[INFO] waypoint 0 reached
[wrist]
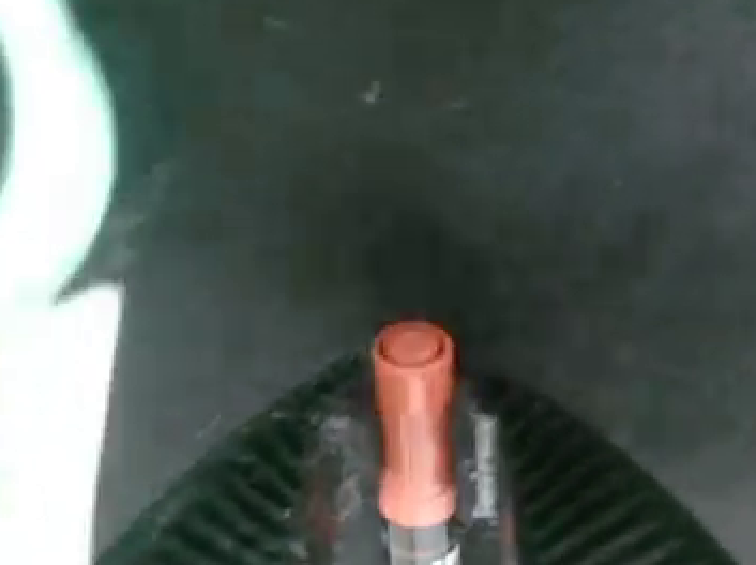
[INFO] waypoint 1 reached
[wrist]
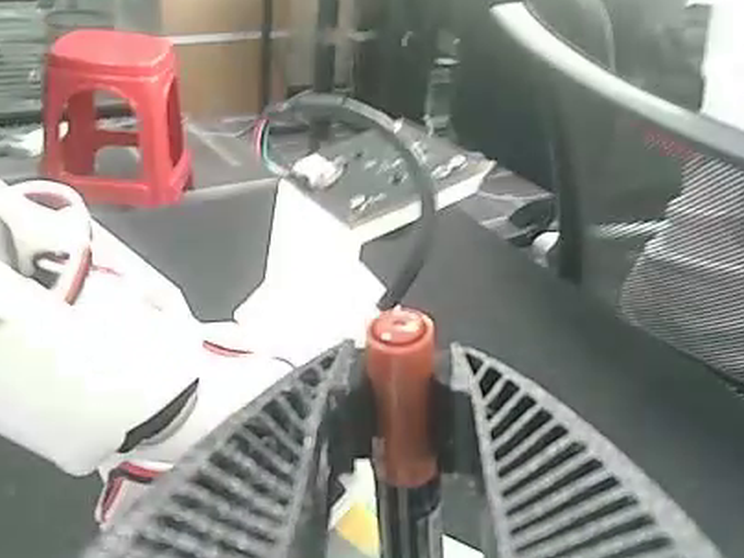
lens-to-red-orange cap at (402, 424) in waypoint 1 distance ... 12.8 centimeters
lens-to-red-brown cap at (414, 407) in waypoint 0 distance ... 12.0 centimeters
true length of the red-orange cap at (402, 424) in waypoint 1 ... 3.0 centimeters
